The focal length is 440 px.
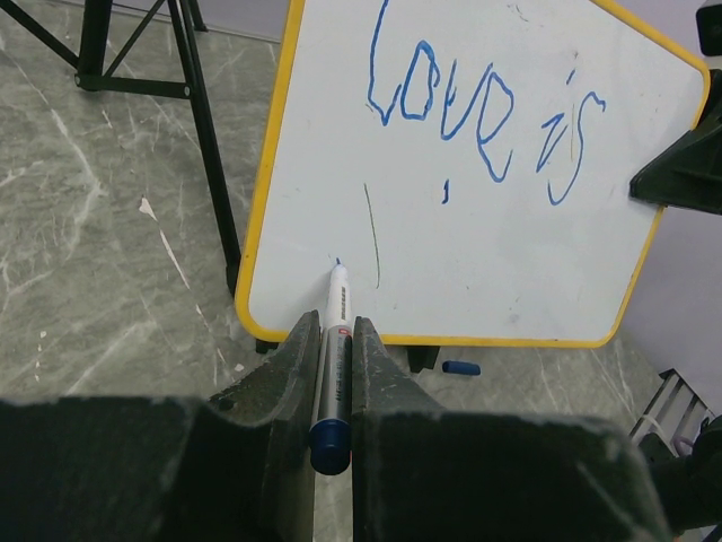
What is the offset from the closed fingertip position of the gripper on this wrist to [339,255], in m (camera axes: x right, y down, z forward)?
(-0.004, -0.027, 0.068)

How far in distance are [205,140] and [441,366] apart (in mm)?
298

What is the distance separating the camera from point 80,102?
15.99 inches

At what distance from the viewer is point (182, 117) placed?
0.462 m

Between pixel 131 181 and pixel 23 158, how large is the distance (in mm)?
77

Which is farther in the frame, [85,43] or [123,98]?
[123,98]

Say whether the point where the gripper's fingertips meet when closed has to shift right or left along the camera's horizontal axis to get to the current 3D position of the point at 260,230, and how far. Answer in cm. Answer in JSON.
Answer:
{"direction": "left", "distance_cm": 3.8}

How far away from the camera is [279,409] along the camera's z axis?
75mm

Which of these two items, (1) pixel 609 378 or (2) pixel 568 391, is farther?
(1) pixel 609 378

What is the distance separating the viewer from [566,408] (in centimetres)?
50.3

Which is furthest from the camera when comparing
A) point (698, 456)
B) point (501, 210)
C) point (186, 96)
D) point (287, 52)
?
point (698, 456)

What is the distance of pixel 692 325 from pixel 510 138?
1.991ft

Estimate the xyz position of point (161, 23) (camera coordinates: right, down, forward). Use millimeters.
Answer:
(-246, -312, 544)

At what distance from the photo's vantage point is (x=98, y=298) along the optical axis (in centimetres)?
31.1

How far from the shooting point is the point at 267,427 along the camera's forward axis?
59 millimetres

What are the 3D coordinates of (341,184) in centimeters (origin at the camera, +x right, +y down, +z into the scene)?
(-0.9, -4.2, 20.7)

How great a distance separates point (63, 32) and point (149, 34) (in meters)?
0.093

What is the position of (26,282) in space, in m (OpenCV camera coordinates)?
(-0.223, 0.006, 0.293)

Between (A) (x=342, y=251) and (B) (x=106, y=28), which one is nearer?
(A) (x=342, y=251)

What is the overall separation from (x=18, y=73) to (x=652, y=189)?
52.8 centimetres

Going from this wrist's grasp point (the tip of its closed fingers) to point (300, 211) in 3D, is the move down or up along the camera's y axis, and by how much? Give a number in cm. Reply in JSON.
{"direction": "up", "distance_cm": 4.6}

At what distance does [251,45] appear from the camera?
621mm

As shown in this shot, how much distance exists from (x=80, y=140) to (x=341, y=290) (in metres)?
0.332

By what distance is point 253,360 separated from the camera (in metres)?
0.343

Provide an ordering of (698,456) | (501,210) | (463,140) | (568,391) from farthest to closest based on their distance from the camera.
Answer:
1. (568,391)
2. (698,456)
3. (501,210)
4. (463,140)

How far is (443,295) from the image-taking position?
25.5 centimetres

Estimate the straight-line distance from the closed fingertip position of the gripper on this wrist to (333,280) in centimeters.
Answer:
4.9
